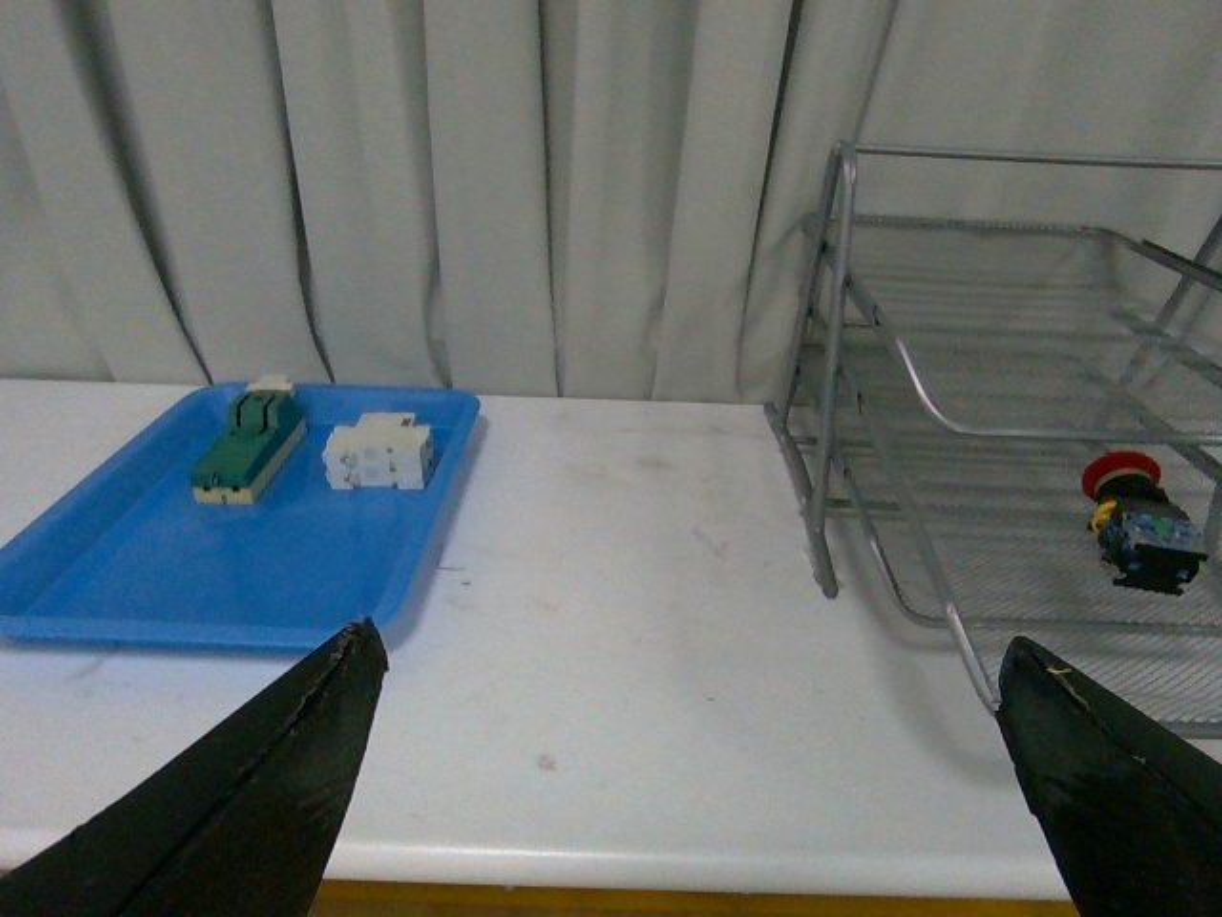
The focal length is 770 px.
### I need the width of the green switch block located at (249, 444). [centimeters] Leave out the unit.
5.6

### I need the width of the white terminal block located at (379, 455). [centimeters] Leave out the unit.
8.5

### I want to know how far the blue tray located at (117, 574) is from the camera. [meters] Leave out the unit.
0.508

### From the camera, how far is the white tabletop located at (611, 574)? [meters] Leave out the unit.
0.520

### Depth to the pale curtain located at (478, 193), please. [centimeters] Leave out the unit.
62.1

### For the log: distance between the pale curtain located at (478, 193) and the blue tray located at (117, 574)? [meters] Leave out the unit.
0.387

